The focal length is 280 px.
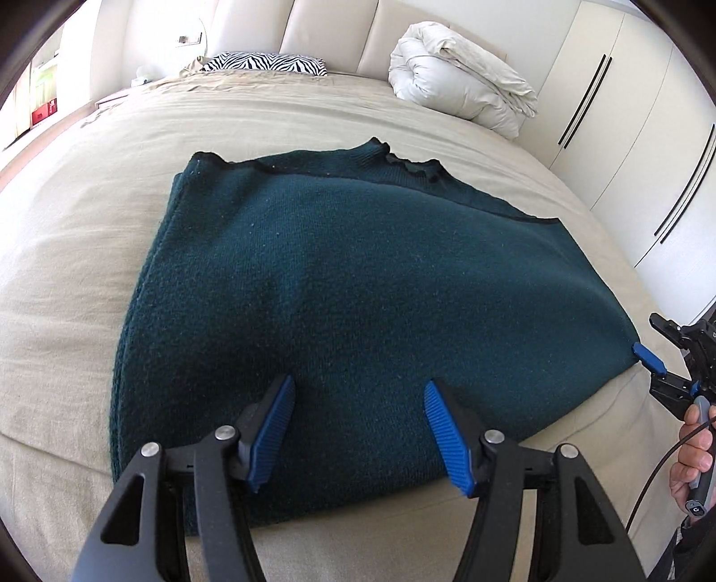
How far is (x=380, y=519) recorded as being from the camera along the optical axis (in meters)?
0.090

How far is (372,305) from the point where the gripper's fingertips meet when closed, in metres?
0.038

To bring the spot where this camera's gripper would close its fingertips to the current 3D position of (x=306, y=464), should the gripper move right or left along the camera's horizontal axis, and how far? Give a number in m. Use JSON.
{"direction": "left", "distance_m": 0.020}

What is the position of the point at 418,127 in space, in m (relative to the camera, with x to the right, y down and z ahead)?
(0.136, -0.418, 0.521)

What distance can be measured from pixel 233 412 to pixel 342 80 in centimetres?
141.6

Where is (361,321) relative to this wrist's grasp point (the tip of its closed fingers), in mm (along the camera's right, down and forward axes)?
(1, -29, 2)

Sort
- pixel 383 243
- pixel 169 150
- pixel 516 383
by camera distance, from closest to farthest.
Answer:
1. pixel 516 383
2. pixel 383 243
3. pixel 169 150

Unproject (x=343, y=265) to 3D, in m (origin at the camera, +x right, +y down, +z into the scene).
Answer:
(-0.008, -0.024, 0.146)

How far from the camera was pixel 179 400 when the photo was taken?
89 mm

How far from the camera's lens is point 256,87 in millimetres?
521

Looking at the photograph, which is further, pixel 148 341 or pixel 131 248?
pixel 131 248

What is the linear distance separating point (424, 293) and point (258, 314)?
0.293 ft

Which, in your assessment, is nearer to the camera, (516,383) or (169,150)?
(516,383)

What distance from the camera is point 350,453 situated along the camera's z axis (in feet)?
0.323

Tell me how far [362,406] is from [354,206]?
0.132 meters

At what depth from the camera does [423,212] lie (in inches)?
7.87

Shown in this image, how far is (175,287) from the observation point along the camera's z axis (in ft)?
0.373

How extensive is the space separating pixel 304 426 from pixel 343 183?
0.173 m

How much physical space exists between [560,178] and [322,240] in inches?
86.75

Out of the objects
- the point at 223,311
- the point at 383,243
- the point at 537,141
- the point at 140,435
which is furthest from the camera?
the point at 537,141

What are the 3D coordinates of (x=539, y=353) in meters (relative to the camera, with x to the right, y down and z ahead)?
(0.120, 0.030, 0.153)

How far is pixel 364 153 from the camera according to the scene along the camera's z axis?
0.251 m

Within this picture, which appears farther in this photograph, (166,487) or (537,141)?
(537,141)

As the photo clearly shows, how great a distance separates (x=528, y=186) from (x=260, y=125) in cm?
55.6

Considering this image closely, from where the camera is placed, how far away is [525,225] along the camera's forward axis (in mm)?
280

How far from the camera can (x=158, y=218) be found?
151 mm

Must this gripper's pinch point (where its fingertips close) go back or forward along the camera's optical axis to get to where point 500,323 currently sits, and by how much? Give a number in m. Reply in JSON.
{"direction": "forward", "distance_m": 0.026}
